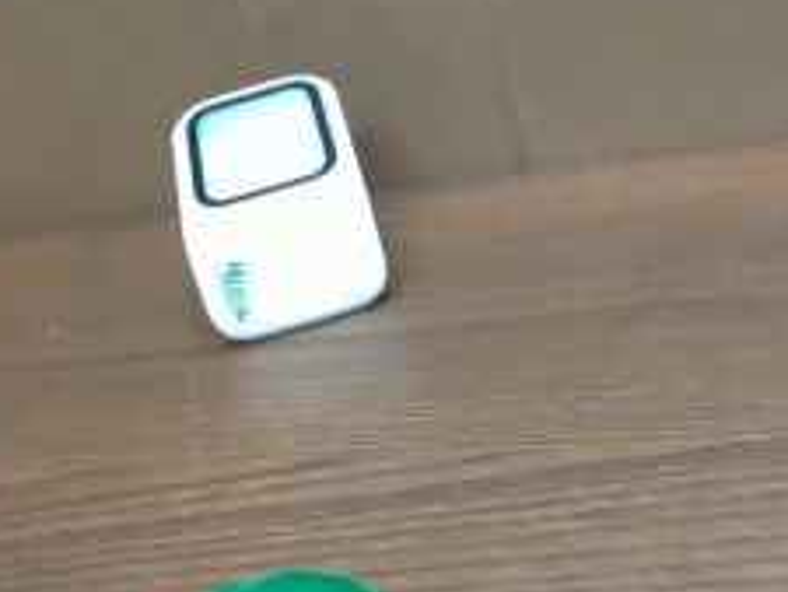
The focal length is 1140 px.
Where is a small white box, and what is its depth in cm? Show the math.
Location: (274, 208)
Endpoints: (183, 236), (364, 180)
Apparent span = √((364 − 183)² + (236 − 180)²) = 189 px
Physical span ≈ 8.9 cm
Distance from the camera = focal length × physical span ÷ apparent span = 1140 × 8.9 ÷ 189 = 53.7 cm
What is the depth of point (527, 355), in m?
0.48
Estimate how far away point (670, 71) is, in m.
0.61
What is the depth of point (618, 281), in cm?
51.6
